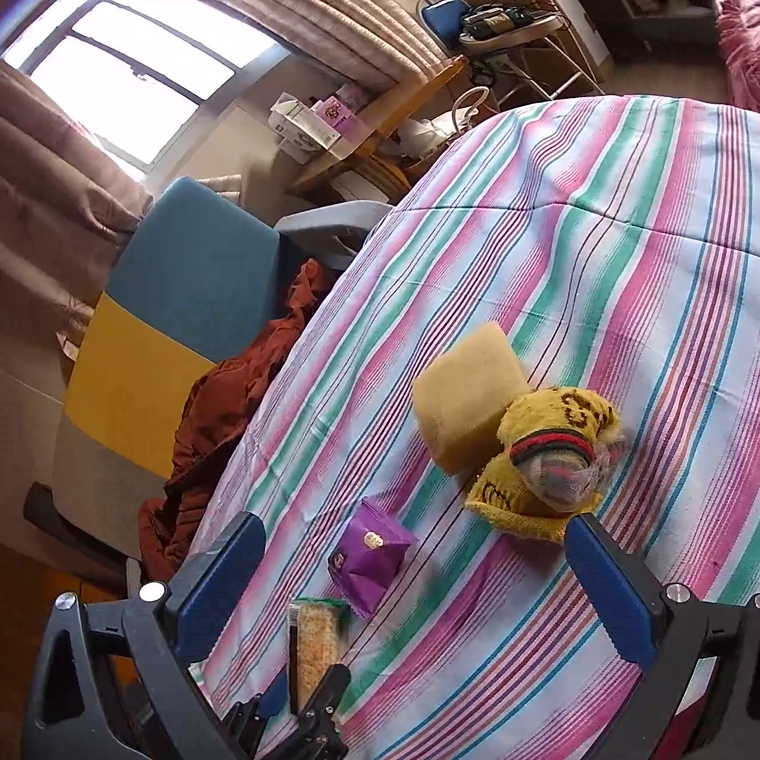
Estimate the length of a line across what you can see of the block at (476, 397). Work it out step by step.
Physical size ≈ 6.9 cm
Endpoints: (423, 441), (519, 362)
Size in pixels = √((519 − 423)² + (441 − 362)²) = 124 px
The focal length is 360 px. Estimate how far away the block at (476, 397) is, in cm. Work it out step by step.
Depth = focal length × physical size / size in pixels = 360 × 6.9 / 124 = 20.0 cm
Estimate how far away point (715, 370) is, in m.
0.132
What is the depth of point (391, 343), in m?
0.304
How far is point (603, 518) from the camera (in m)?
0.149
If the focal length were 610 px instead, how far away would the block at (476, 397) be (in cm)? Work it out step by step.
Depth = focal length × physical size / size in pixels = 610 × 6.9 / 124 = 33.9 cm
